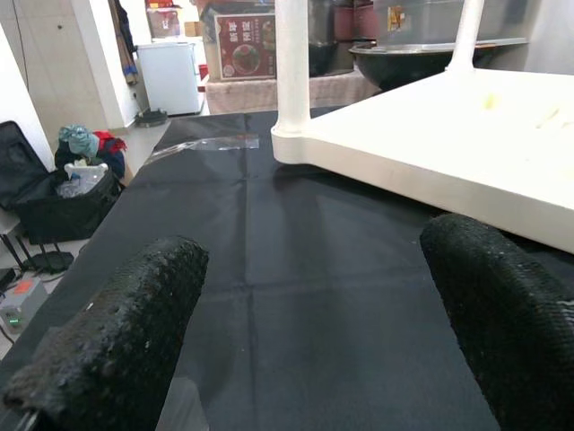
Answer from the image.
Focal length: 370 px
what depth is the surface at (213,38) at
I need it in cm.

109.8 centimeters

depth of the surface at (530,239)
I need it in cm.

28.5 centimeters

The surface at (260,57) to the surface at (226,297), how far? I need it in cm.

103.0 centimeters

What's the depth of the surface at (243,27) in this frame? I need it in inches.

42.6 inches

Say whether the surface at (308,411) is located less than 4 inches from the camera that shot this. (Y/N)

N

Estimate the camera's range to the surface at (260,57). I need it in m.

1.119 meters

